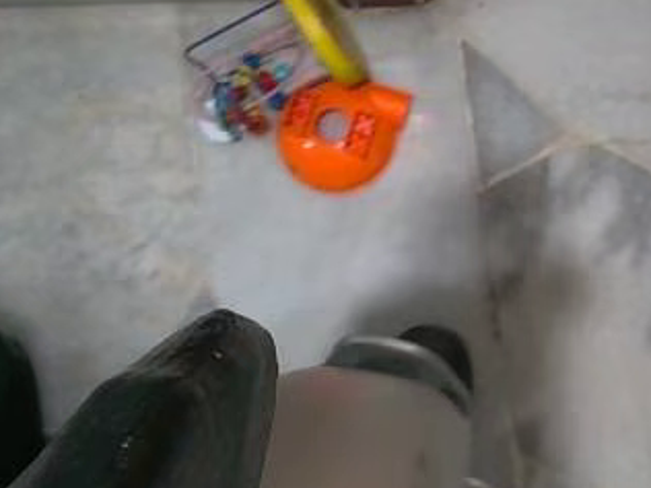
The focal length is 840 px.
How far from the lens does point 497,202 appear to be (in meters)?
0.63

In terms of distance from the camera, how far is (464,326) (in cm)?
63.0

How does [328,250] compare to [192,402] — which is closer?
[192,402]

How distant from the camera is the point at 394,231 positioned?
64.4 cm

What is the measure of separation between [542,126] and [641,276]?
0.14 m

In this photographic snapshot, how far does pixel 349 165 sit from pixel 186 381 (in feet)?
1.85

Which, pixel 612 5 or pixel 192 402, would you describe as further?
pixel 612 5

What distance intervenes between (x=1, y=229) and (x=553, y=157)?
43.4cm

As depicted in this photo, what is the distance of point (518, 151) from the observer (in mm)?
635

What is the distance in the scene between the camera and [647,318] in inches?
23.89

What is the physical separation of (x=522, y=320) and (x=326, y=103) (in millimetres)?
220

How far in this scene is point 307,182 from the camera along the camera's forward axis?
0.65 metres

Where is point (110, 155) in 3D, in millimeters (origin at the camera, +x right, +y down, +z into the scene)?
(-164, -67, 687)

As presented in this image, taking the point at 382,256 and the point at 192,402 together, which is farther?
the point at 382,256

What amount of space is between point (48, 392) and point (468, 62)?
0.42 metres

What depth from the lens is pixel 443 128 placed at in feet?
2.12

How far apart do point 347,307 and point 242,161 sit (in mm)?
140

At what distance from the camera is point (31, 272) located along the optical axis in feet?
2.27

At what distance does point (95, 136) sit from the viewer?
2.264 feet

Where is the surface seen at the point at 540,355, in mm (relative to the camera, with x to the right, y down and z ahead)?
(164, 85, 618)

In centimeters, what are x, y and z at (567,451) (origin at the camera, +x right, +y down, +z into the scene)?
(18.4, 15.9, 60.7)
